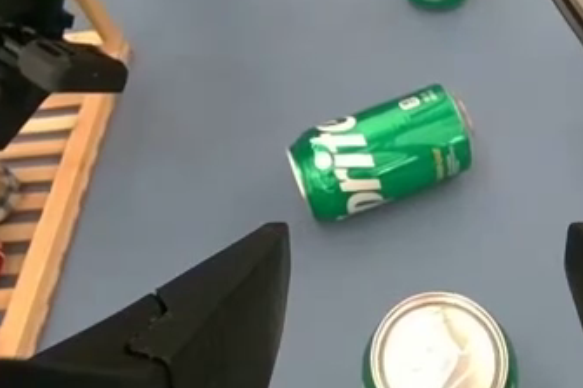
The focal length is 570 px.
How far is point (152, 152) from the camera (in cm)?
47.0
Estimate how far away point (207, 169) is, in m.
0.45
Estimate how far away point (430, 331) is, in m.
0.23
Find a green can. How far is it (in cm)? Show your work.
Location: (368, 159)
Edge pixels: (298, 183), (469, 123)
Span in pixels = √((469 − 298)² + (183 − 123)²) = 181 px
Physical span ≈ 12.1 cm
Distance from the camera = focal length × physical span ÷ span in pixels = 570 × 12.1 ÷ 181 = 38.1 cm
